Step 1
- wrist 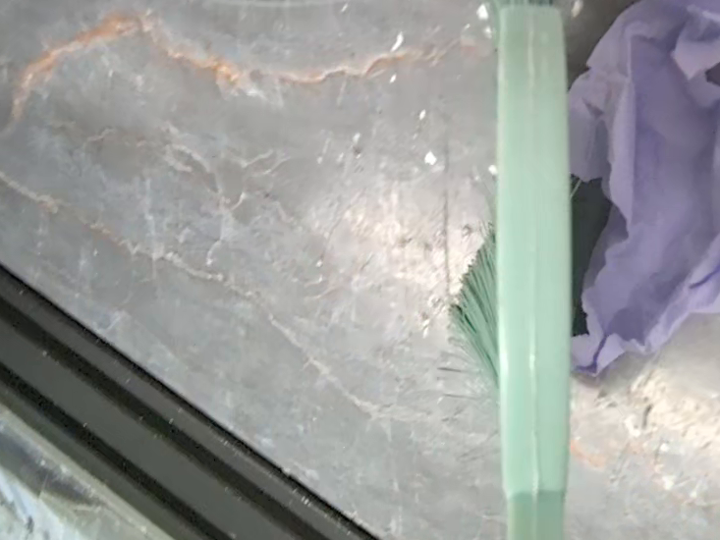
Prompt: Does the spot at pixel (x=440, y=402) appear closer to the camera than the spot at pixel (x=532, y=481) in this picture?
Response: no

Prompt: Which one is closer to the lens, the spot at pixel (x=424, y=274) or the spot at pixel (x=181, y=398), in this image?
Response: Of the spot at pixel (x=424, y=274) and the spot at pixel (x=181, y=398), the camera is closer to the spot at pixel (x=424, y=274).

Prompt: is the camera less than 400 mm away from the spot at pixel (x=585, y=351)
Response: yes

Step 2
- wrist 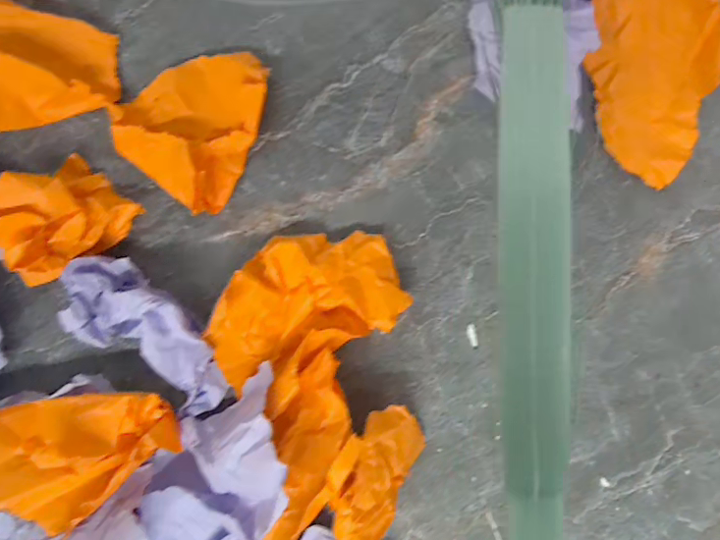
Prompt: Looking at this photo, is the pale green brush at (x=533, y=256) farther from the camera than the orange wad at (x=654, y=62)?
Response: no

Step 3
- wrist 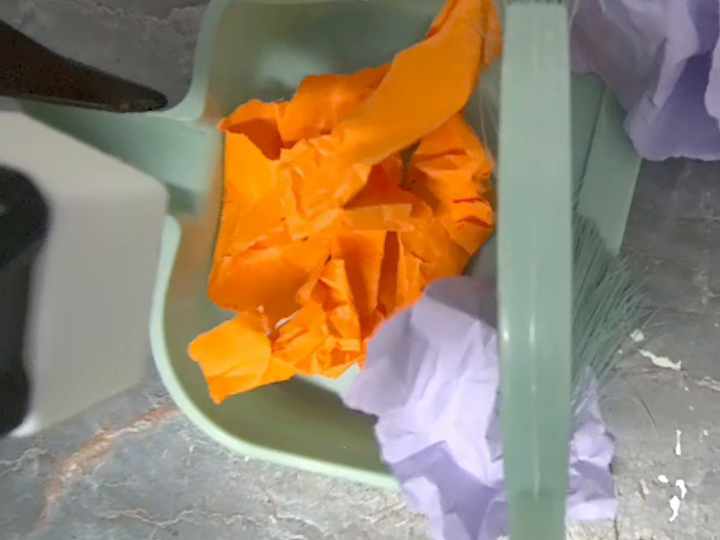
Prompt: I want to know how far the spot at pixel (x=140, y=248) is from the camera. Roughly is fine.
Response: The z-distance from the camera to the spot at pixel (x=140, y=248) is 101 mm.

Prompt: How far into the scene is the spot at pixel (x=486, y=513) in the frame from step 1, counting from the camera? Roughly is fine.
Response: The spot at pixel (x=486, y=513) in the frame from step 1 has a depth from the camera of 226 mm.

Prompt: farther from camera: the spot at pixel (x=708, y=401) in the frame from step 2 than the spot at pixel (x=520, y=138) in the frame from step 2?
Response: yes

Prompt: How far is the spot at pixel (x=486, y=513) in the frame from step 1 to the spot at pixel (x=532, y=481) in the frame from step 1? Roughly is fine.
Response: Taking depth into account, the spot at pixel (x=486, y=513) in the frame from step 1 and the spot at pixel (x=532, y=481) in the frame from step 1 are 149 mm apart.

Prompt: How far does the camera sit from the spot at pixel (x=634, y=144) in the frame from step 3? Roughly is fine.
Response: The camera is separated from the spot at pixel (x=634, y=144) in the frame from step 3 by 181 mm.

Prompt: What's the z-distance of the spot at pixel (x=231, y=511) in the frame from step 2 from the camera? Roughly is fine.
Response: The spot at pixel (x=231, y=511) in the frame from step 2 has a depth from the camera of 265 mm.

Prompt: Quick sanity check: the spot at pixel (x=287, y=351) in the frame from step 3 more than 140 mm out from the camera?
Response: yes

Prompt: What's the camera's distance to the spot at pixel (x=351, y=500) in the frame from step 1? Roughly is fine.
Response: The z-distance from the camera to the spot at pixel (x=351, y=500) in the frame from step 1 is 258 mm.

